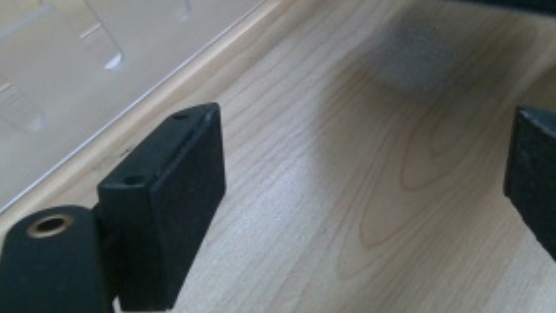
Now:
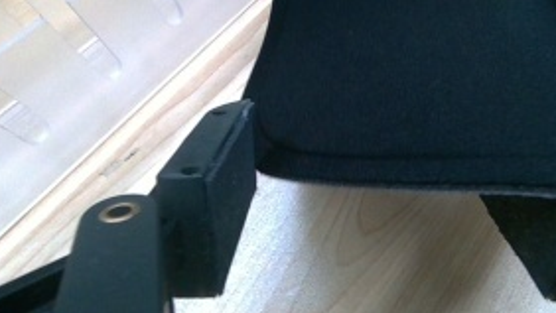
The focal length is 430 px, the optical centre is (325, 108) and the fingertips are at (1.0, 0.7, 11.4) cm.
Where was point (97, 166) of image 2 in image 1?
[89, 160]
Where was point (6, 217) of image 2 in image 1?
out of view
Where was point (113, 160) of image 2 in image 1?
[107, 155]
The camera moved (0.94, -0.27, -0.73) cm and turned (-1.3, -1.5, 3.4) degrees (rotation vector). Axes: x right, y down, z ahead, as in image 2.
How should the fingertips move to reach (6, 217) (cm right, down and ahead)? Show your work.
Match in image 1: out of view, so can't triangulate
Depth: about 17.8 cm
Right of the camera: about -13.4 cm
Down from the camera: about 4.6 cm
Offset = (right, down, depth) - fingertips = (-13.4, 4.6, 17.8) - (1.0, 0.7, 11.4) = (-14.4, 3.9, 6.4) cm
Would the fingertips close on that exact spot? no
